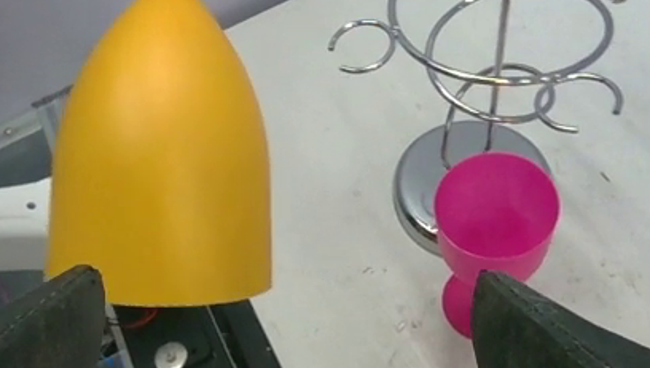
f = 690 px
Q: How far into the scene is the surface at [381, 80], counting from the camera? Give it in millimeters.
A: 750 mm
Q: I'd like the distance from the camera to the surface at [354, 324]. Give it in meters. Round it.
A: 0.61 m
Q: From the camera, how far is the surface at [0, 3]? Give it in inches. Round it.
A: 27 in
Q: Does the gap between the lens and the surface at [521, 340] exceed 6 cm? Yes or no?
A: yes
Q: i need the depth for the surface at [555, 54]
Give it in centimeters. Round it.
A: 73 cm
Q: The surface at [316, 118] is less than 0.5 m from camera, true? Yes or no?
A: no
